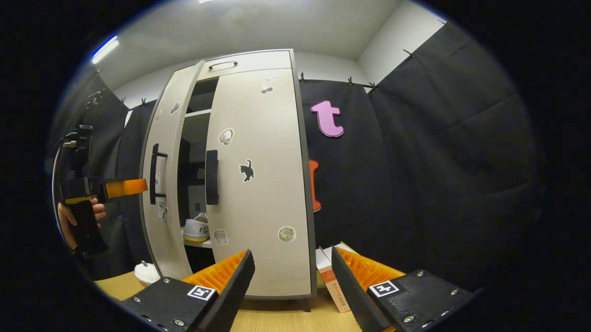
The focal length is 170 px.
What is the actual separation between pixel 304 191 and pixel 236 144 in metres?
0.21

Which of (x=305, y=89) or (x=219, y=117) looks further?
(x=305, y=89)

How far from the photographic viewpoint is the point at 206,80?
47.1 cm

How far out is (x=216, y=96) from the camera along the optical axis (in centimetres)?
43.3

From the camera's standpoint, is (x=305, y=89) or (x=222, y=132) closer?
(x=222, y=132)

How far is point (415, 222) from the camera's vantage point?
0.67 metres

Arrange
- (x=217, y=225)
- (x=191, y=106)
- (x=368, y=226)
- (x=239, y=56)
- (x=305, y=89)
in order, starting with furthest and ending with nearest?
(x=305, y=89), (x=368, y=226), (x=191, y=106), (x=239, y=56), (x=217, y=225)

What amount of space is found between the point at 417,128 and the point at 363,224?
68.3 centimetres

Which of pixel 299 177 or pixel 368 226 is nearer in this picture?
pixel 299 177

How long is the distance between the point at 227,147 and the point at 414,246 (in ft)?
3.34

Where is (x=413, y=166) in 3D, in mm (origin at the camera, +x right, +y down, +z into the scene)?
(650, -3, 744)

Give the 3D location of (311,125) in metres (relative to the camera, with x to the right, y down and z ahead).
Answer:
(0.096, -0.264, 0.934)

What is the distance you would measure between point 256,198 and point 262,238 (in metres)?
0.11

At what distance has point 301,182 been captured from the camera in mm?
390

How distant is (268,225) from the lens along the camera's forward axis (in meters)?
0.36

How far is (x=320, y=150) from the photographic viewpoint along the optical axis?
0.90 metres

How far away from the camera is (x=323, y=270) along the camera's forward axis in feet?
1.14

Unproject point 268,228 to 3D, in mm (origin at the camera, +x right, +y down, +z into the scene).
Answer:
(-62, 167, 362)

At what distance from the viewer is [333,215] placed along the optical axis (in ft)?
2.73

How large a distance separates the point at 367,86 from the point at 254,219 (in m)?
1.31

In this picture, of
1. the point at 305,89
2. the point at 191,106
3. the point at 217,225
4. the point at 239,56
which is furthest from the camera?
the point at 305,89

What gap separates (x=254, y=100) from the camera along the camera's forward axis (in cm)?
43.3

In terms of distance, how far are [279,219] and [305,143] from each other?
21.8 cm
